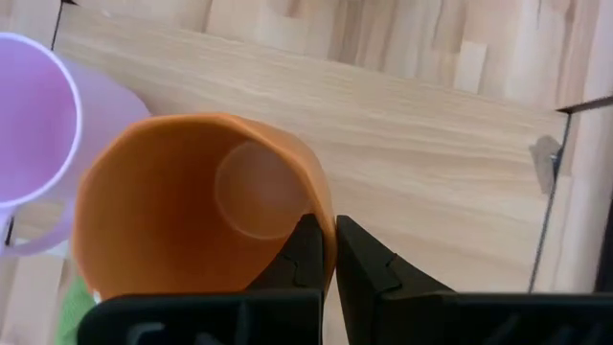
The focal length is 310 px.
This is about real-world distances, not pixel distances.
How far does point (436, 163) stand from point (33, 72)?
10.66 inches

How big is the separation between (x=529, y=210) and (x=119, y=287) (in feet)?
0.881

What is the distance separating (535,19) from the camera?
0.281m

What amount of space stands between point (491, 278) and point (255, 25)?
0.292 m

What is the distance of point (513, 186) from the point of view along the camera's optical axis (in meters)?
0.236

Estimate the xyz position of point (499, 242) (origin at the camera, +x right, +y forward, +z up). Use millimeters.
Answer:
(148, 235, -52)

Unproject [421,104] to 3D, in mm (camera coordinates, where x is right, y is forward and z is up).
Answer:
(91, 241, 54)

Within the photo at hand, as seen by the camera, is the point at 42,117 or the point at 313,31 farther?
the point at 313,31

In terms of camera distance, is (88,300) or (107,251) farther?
(88,300)

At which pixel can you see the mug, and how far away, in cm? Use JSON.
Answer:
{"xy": [192, 207], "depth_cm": 14.7}

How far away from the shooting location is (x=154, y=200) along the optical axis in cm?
12.7

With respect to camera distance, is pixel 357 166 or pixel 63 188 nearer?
pixel 63 188

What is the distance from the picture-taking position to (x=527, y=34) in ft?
0.920

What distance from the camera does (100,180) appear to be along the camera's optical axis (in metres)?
0.100

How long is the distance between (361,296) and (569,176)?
30.5 centimetres

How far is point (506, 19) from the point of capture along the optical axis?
28.1 centimetres

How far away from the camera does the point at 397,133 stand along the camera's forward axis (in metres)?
0.242

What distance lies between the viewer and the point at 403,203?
9.42 inches
